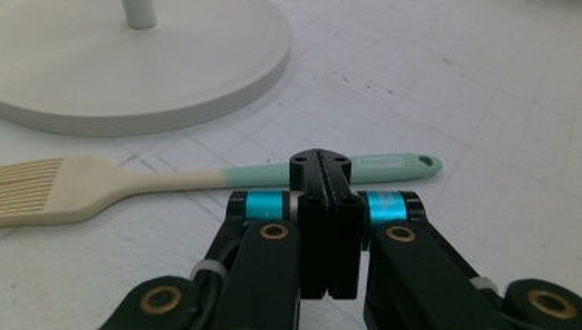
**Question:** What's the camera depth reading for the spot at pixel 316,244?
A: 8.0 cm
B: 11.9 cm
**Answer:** A

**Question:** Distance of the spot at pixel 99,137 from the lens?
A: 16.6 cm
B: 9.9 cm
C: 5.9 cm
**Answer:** A

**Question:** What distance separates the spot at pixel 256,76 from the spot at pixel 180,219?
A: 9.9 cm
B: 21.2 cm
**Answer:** A

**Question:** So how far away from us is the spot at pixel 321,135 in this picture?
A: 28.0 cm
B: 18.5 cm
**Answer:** B

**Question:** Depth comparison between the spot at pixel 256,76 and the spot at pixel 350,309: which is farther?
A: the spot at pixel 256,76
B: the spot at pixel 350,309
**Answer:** A

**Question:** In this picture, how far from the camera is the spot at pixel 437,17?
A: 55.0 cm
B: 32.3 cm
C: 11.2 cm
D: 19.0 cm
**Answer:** B

